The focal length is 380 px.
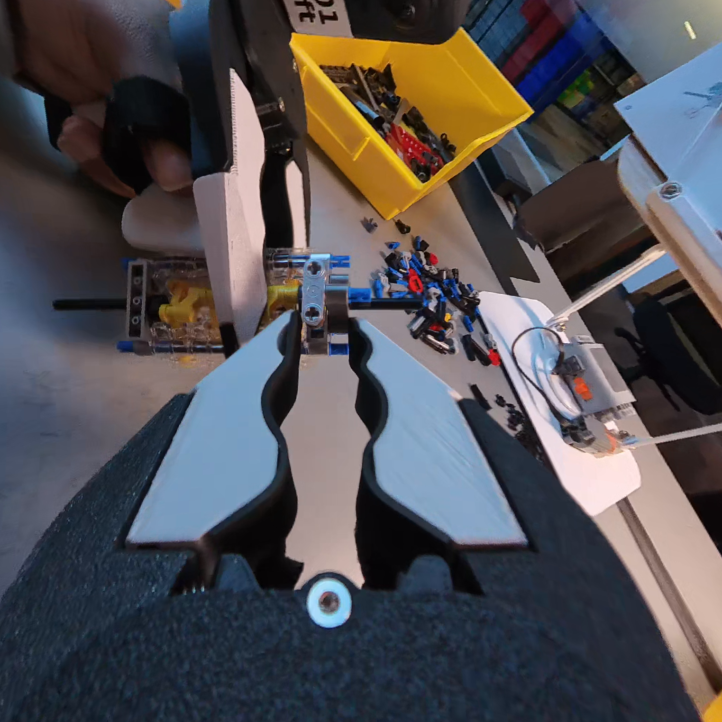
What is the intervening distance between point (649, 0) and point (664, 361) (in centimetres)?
364.7

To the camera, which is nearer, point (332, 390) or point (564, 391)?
point (332, 390)

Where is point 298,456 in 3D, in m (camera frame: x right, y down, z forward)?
(-0.035, 0.052, 0.203)

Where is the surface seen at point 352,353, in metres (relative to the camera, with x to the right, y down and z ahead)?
(-0.004, -0.002, 0.128)

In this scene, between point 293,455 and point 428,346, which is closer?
point 293,455

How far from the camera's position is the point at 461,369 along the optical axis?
0.332m

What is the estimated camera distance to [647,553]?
0.374 metres

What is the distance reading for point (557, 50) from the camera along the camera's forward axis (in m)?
4.006

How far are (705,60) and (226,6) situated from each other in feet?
1.223

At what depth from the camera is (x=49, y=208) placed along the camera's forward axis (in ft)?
0.586

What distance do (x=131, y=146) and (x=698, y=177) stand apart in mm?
367

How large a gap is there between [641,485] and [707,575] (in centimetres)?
10.3

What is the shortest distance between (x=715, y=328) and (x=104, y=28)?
2.419 meters

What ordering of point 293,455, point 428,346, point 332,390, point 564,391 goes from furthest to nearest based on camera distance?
1. point 564,391
2. point 428,346
3. point 332,390
4. point 293,455

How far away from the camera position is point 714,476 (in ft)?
8.843

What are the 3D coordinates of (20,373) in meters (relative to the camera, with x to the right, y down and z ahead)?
(-0.138, 0.005, 0.142)

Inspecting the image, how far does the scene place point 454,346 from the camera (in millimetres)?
329

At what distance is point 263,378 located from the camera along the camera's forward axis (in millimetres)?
98

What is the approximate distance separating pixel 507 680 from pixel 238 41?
189mm

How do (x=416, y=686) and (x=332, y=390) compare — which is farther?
(x=332, y=390)

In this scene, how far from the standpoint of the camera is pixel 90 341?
16.4 centimetres

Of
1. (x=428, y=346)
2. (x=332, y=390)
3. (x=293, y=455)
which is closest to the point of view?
(x=293, y=455)

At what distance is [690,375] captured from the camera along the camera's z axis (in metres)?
1.698
